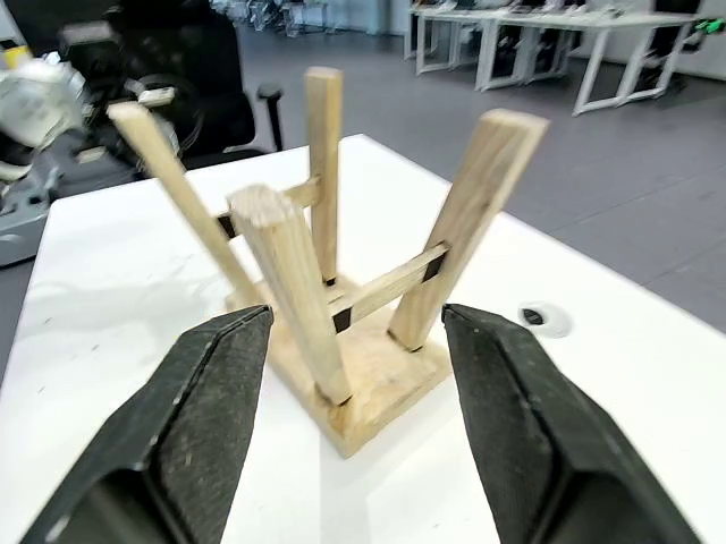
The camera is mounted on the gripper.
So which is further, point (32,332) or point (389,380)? point (32,332)
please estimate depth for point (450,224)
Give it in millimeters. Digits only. 235
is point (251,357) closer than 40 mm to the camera Nope
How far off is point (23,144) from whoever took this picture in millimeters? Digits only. 315
